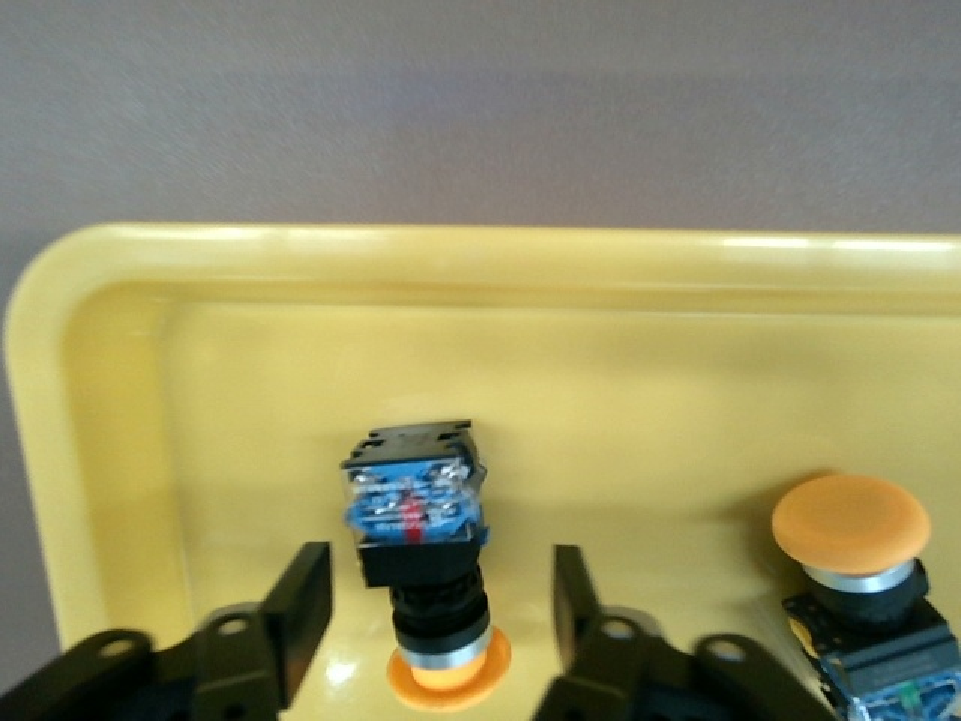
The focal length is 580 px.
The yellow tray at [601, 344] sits eight centimetres from the gripper's fingertips.
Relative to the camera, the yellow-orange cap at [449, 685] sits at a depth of seventeen centimetres.
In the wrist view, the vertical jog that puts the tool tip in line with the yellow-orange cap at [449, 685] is three centimetres down.
